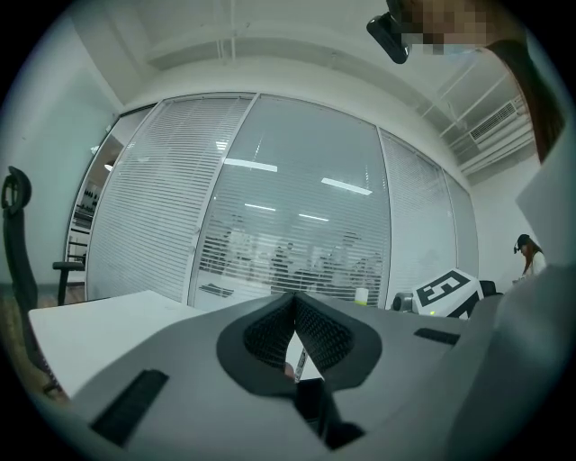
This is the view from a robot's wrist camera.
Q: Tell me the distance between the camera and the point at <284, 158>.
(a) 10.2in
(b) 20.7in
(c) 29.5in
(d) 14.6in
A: (c) 29.5in
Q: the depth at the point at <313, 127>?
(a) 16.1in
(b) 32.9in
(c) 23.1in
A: (b) 32.9in
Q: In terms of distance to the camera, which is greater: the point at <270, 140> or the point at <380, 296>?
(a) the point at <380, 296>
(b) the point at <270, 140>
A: (b) the point at <270, 140>
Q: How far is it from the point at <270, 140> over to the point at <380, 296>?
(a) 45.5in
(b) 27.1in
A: (a) 45.5in
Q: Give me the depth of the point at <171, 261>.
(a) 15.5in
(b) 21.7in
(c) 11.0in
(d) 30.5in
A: (b) 21.7in
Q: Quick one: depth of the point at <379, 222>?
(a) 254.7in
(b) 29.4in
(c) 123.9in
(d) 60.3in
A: (b) 29.4in
